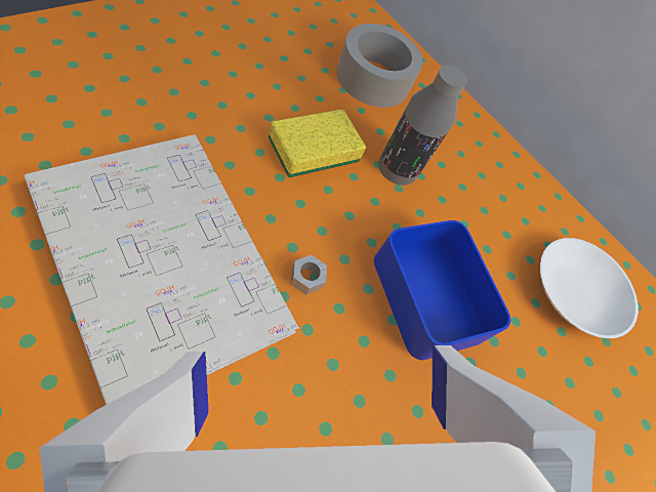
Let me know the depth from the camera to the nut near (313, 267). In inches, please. 18.1 inches
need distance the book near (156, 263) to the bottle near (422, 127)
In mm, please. 297 millimeters
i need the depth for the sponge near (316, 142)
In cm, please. 51.6 centimeters
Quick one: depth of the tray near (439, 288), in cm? 49.2 centimeters
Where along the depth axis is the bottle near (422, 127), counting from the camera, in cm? 47.4 centimeters
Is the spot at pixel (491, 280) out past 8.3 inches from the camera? Yes
